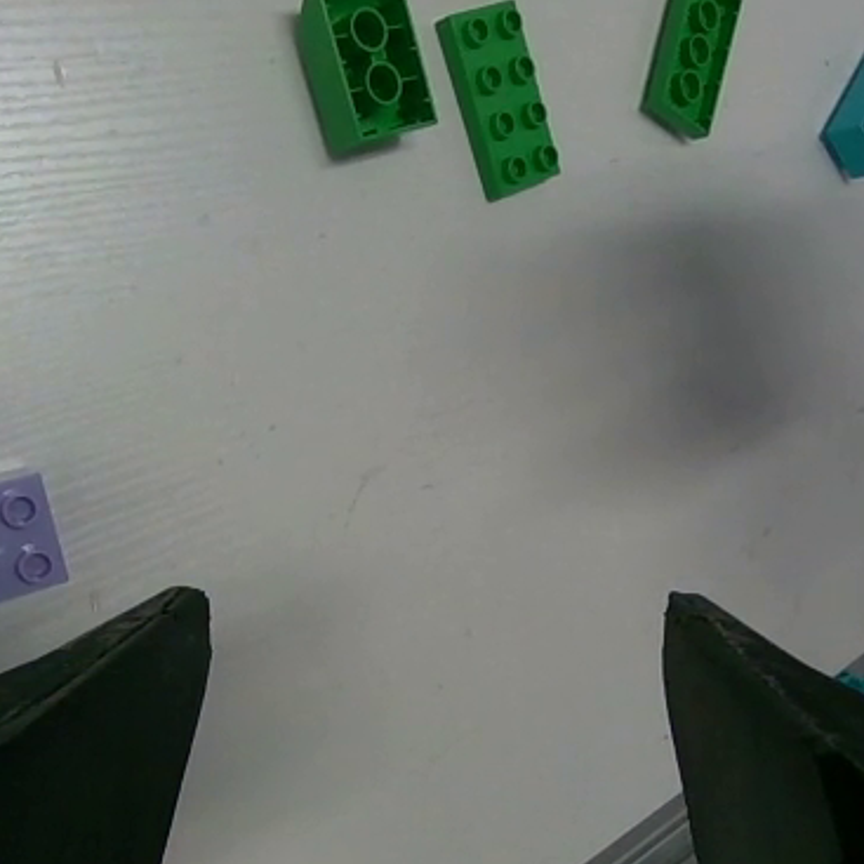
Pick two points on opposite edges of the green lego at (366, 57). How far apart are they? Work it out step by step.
True size ≈ 3.7 cm
Endpoints: (308, 74), (417, 43)
Apparent size = √((417 - 308)² + (74 - 43)²) = 113 px
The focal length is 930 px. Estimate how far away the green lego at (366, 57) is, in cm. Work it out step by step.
Distance = focal length · true size / apparent size = 930 · 3.7 / 113 = 30.5 cm
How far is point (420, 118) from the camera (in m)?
0.306
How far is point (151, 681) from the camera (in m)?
0.125
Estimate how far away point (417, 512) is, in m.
0.346
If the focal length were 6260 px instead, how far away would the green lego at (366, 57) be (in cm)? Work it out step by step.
Distance = focal length · true size / apparent size = 6260 · 3.7 / 113 = 205.0 cm
